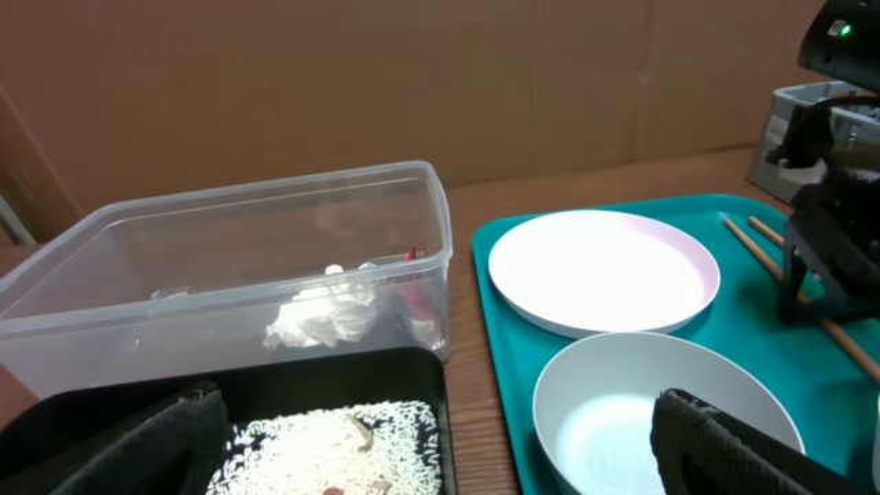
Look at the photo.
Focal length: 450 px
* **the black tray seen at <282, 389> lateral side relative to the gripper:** left
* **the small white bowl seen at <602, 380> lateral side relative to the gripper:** right
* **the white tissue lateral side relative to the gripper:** left
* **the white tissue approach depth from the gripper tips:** 16 centimetres
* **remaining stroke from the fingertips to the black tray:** 15 centimetres
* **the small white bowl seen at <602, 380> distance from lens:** 27 centimetres
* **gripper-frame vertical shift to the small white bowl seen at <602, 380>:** down: 12 centimetres
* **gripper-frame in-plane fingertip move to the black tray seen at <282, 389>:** left: 10 centimetres, down: 14 centimetres
